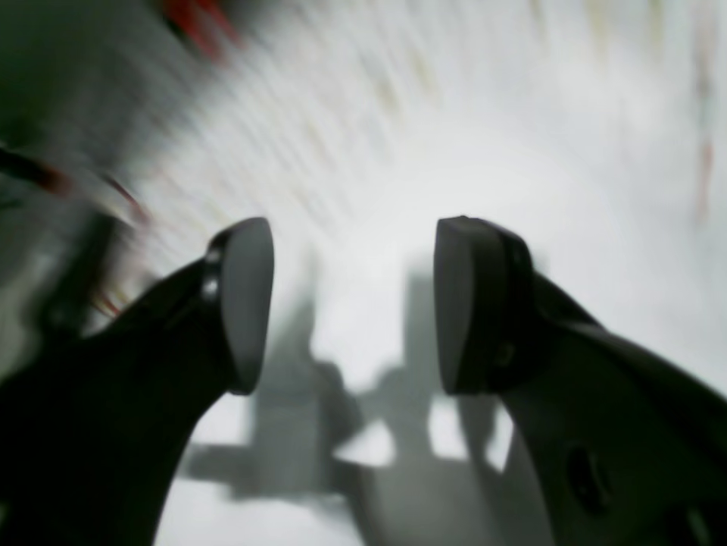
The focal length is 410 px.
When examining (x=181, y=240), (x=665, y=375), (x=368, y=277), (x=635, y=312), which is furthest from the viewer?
(x=181, y=240)

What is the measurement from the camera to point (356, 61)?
28.6 cm

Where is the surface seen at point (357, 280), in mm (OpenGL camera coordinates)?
(-4, -5, -249)

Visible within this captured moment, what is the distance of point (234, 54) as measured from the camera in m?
0.369

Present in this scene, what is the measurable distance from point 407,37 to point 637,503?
27.8cm

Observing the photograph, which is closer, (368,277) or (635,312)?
(635,312)

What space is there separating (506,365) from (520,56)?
196 mm

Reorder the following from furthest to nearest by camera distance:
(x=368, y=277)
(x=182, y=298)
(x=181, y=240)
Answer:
(x=181, y=240)
(x=368, y=277)
(x=182, y=298)

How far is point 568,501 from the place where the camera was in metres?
0.071

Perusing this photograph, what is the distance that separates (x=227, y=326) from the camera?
3.34 inches

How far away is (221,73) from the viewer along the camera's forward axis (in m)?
0.376

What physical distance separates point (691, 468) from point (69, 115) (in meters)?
0.696

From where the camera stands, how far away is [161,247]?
36.3 centimetres

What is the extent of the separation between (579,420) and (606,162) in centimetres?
15.7

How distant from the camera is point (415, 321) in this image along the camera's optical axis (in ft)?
0.729

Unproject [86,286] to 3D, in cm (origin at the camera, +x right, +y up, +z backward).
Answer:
(-25.3, -1.2, -37.6)

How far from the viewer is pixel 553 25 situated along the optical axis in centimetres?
21.1

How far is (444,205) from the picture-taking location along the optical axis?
0.743 feet

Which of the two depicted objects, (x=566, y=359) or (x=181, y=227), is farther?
(x=181, y=227)

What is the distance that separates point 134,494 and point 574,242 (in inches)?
7.30

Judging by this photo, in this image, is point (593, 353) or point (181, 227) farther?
point (181, 227)

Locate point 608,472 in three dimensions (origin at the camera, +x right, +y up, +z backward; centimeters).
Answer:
(3.7, -3.0, -6.1)

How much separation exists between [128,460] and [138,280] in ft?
1.123
